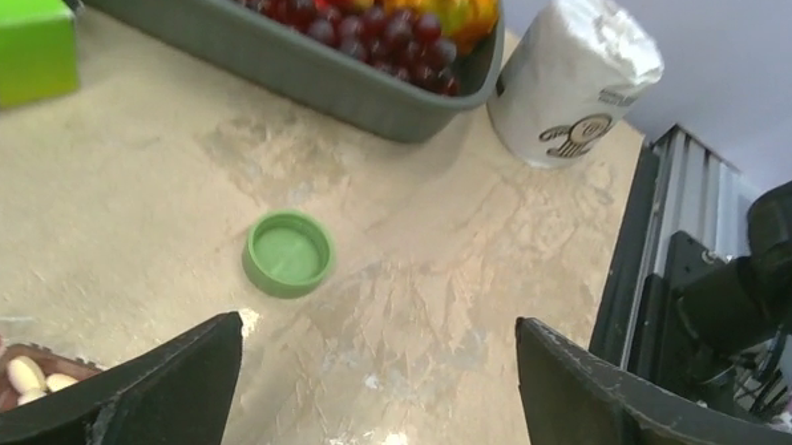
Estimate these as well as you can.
Query: In a per-half count of items, which half's total, left or right, does the black-and-lime box seen at (23, 24) add to?
Result: left
Query: If the arm jogs its gripper a bit to the left in the camera image, does that move it away from or toward the white pill seen at (27, 376)?
Result: toward
